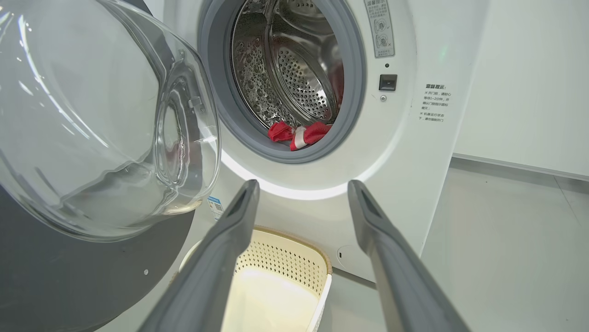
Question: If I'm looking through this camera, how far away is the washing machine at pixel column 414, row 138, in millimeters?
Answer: About 288 mm.

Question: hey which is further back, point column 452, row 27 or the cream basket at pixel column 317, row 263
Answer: The cream basket at pixel column 317, row 263 is farther.

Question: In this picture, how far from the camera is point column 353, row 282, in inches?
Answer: The depth is 19.9 in.

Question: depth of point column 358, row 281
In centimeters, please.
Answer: 50.5 cm, roughly.

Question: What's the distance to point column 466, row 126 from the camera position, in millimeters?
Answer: Maybe 733 mm.

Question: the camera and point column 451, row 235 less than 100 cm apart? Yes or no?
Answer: yes

